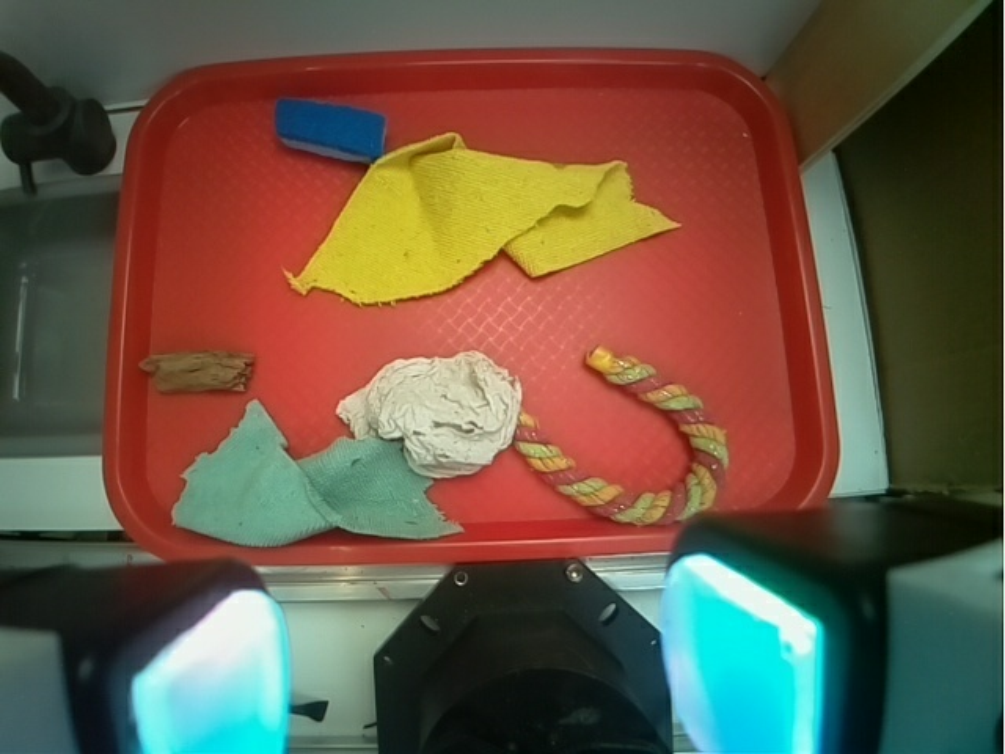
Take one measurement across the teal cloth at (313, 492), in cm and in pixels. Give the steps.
Physical size ≈ 14.7 cm
Endpoints: (197, 458), (450, 533)
Apparent size = √((450 - 197)² + (533 - 458)²) = 264 px
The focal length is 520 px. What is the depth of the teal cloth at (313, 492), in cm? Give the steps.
Distance from the camera = focal length × physical size / apparent size = 520 × 14.7 / 264 = 29.0 cm
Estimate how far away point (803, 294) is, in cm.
28.7
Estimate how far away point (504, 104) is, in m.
0.312
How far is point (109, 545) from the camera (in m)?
0.287
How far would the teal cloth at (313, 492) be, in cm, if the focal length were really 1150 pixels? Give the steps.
Distance from the camera = focal length × physical size / apparent size = 1150 × 14.7 / 264 = 64.0 cm
